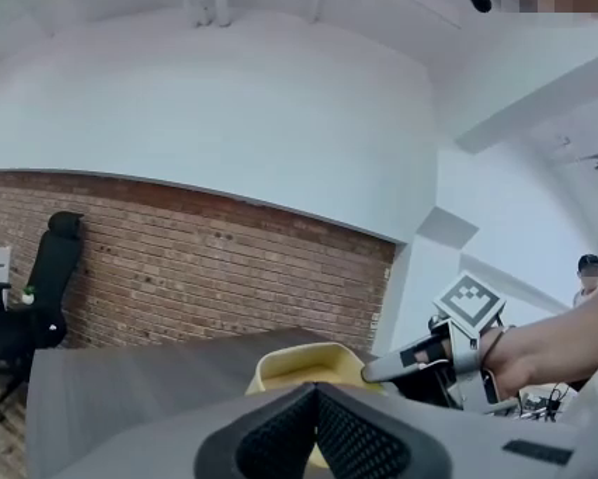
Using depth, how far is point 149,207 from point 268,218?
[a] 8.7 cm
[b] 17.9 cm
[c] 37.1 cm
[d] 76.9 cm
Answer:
d
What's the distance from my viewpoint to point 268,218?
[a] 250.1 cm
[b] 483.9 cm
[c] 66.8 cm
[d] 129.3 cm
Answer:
d
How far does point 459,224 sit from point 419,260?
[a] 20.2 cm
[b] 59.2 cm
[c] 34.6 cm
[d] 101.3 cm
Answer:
c
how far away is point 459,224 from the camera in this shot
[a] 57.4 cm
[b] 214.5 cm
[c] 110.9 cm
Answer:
c
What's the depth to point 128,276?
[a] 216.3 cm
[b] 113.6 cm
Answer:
b
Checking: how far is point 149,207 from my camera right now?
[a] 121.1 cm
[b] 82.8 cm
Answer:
a
